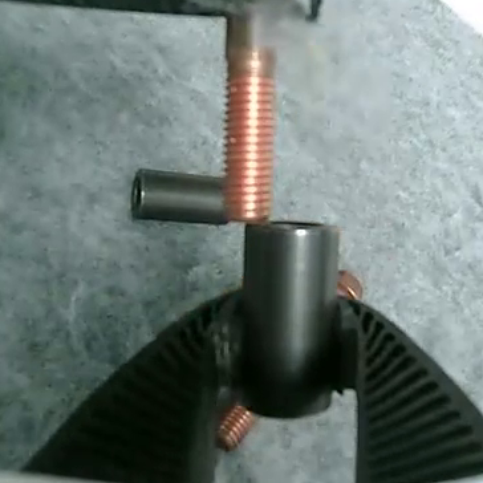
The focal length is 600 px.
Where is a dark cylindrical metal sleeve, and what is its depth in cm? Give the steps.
Location: (288, 300)
Edge pixels: (284, 417), (292, 224)
Size in pixels = √((292 − 284)² + (417 − 224)²) = 193 px
Physical size ≈ 3.6 cm
Distance from the camera = focal length × physical size ÷ size in pixels = 600 × 3.6 ÷ 193 = 11.2 cm
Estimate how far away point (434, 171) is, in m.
0.297
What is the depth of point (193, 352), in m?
0.103
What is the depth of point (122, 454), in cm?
8.1
